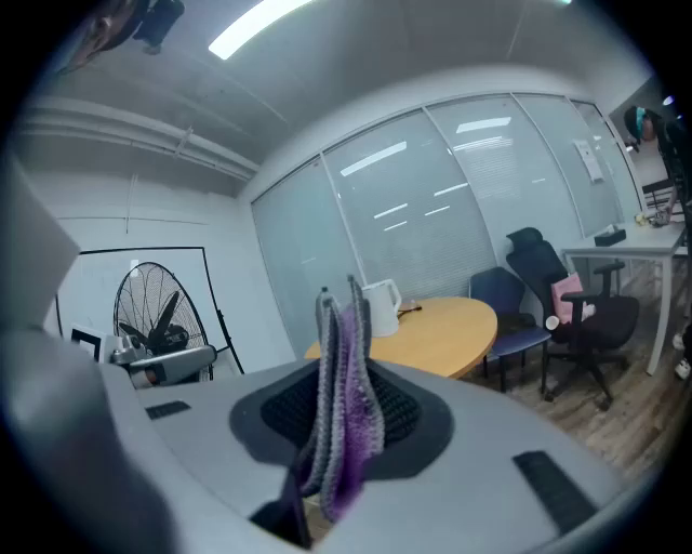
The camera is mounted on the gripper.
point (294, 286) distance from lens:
171 centimeters.
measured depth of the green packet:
Can't see any green packet.
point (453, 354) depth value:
44 centimeters.
